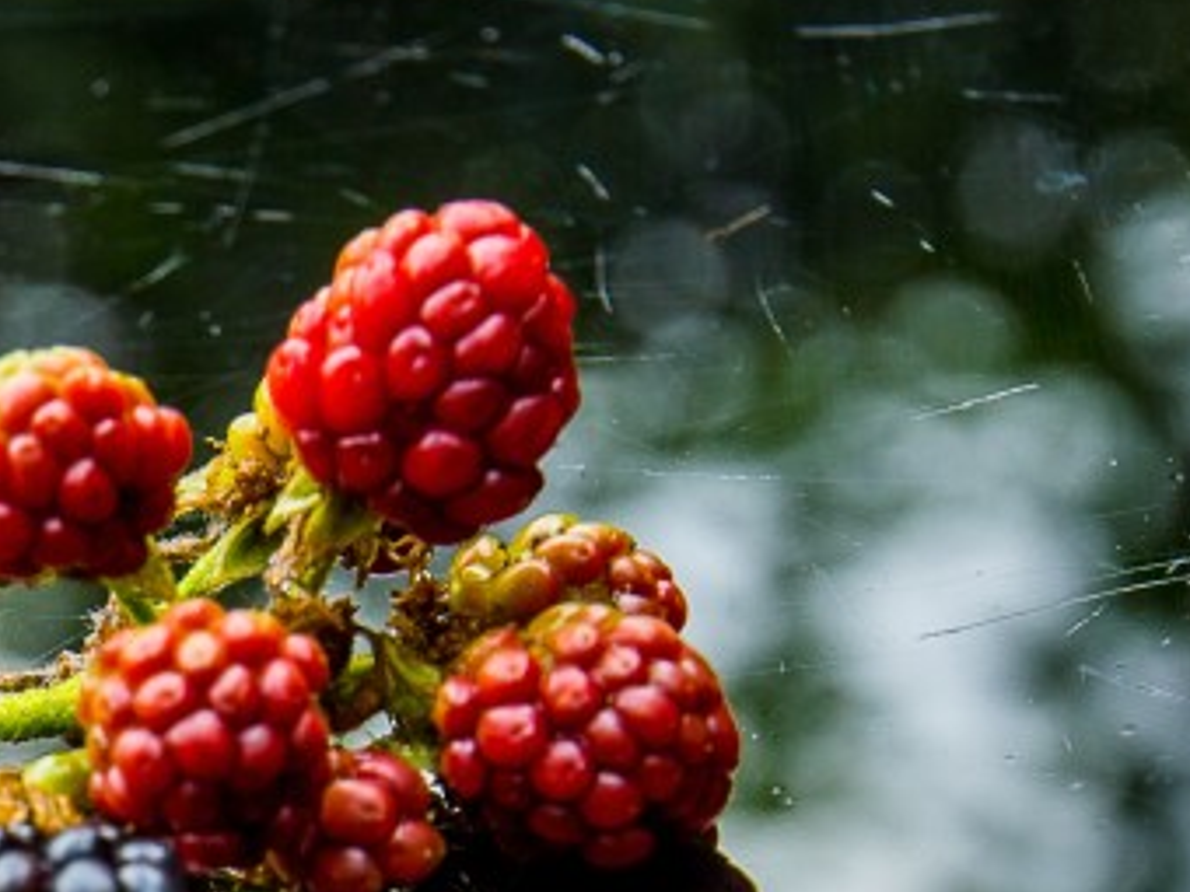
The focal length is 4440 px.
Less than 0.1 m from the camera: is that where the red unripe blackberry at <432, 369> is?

No.

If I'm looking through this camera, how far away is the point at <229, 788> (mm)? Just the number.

220

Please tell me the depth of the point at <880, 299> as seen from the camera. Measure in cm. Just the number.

30.4

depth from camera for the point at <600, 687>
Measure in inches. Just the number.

9.0

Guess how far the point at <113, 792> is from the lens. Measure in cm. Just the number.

22.2

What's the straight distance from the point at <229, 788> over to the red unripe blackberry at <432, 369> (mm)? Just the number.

26

